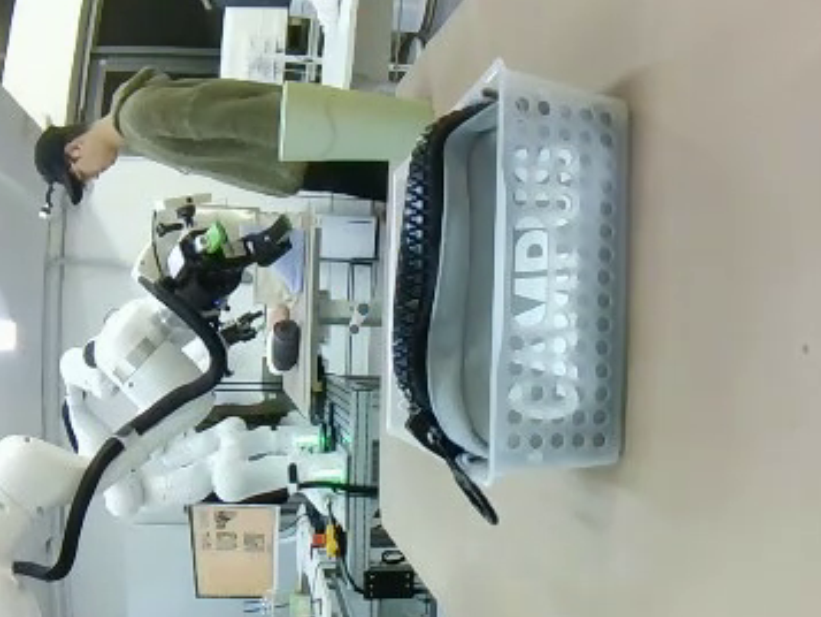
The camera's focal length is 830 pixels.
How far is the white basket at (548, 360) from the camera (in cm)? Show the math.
True size ≈ 19.8 cm
Edges: (535, 79), (535, 466)
Size in pixels = 466 − 79 = 387 px
Depth = focal length × true size / size in pixels = 830 × 19.8 / 387 = 42.5 cm
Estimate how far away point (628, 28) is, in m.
0.421
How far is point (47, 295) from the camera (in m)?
4.584
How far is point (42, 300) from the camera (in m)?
4.507
